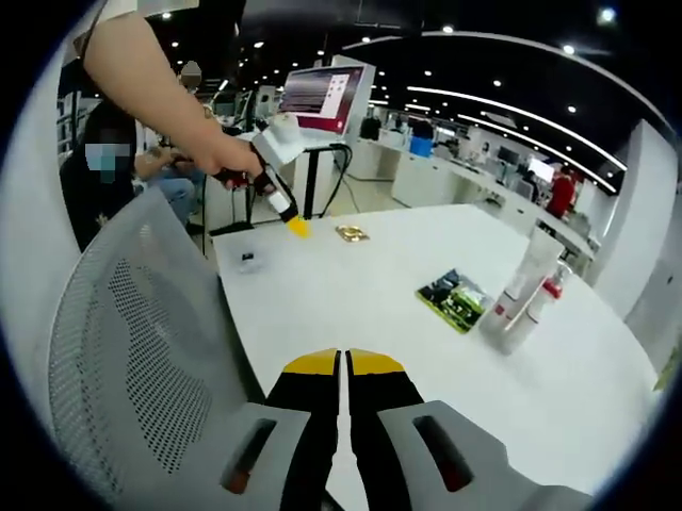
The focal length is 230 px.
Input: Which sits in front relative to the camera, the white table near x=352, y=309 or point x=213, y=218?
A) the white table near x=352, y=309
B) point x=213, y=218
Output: A
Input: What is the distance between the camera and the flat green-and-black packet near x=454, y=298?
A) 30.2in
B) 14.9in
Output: B
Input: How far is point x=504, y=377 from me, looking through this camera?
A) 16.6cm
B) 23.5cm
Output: B
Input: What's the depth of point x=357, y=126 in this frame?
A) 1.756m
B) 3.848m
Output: B
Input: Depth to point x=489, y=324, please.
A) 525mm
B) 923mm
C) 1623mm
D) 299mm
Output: D
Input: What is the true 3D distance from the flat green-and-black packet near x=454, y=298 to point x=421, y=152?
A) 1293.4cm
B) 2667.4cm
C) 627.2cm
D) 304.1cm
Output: D
